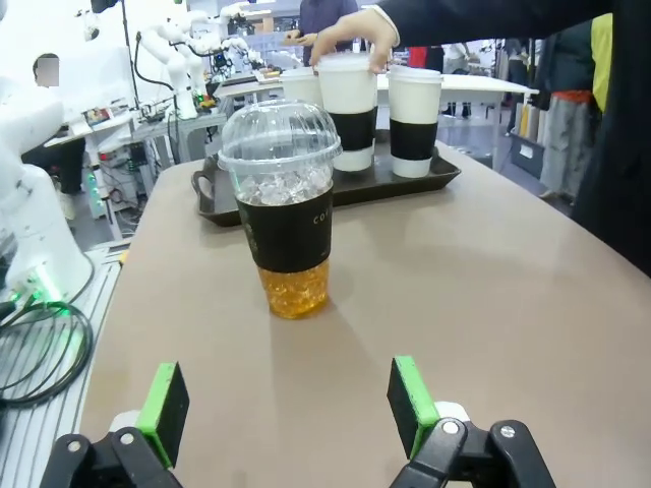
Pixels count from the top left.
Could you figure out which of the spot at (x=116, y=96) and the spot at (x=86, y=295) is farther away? spot at (x=116, y=96)
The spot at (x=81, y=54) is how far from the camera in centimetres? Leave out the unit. 169.2
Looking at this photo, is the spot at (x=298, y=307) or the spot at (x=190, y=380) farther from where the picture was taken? spot at (x=298, y=307)
